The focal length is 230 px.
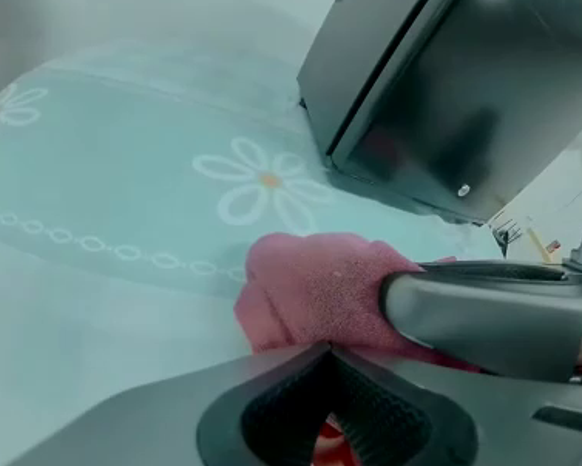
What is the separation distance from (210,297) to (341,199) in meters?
0.196

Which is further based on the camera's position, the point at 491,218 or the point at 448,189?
the point at 491,218

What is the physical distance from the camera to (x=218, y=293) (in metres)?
0.159

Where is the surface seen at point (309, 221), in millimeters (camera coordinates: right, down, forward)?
(19, -12, 239)

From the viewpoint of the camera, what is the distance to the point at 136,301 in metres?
0.135

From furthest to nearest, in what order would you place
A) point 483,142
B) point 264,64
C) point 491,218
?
1. point 264,64
2. point 491,218
3. point 483,142

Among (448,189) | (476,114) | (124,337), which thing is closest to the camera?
(124,337)

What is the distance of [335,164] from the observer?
0.879ft

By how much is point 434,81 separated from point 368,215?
0.574 ft

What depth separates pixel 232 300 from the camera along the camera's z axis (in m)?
0.160

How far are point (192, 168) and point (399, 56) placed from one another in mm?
230

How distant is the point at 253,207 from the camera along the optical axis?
0.731 ft

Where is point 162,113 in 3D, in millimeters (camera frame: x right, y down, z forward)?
(-165, -147, 261)

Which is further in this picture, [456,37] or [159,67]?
[159,67]

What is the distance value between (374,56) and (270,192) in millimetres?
188

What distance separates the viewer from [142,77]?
0.976ft

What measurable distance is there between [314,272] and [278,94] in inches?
17.06

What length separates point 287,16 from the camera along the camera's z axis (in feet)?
1.728

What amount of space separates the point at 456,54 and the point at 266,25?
631mm

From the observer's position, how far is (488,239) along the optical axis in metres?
0.396

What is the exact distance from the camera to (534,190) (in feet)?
4.251

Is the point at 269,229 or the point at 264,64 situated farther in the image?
the point at 264,64

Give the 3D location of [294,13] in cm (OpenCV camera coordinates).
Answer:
(-1.5, -63.2, 51.9)
